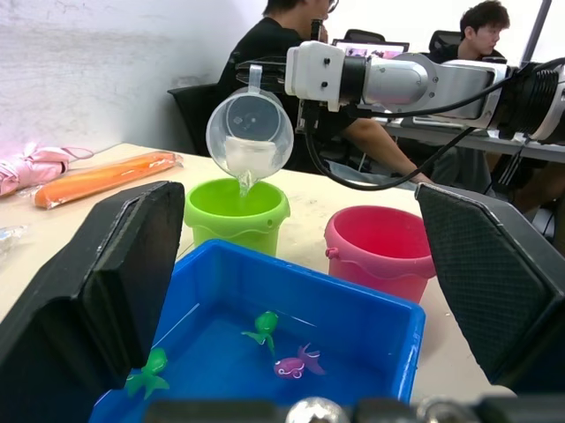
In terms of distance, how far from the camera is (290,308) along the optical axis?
0.976ft

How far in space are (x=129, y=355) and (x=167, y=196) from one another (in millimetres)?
35

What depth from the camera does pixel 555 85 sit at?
290 millimetres

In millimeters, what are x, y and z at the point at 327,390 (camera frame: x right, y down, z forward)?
(37, 141, 267)

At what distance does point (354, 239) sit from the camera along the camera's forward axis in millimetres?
374

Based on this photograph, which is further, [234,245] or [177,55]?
[177,55]

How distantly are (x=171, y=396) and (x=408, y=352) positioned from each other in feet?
0.553

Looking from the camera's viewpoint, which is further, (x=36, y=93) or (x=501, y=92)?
(x=36, y=93)

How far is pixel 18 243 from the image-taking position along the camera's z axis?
46.1 cm

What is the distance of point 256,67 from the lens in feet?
1.179

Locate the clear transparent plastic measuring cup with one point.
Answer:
[249, 133]

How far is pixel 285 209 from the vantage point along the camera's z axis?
37.1cm

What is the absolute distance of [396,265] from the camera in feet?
0.951

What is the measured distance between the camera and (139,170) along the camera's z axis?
685mm

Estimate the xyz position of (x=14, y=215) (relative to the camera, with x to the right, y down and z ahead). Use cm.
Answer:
(-41.9, 1.2, 54.8)

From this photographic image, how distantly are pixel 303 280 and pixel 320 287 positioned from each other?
16mm

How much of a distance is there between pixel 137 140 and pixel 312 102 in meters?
0.655

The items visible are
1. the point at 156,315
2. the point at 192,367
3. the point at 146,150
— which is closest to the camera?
the point at 156,315
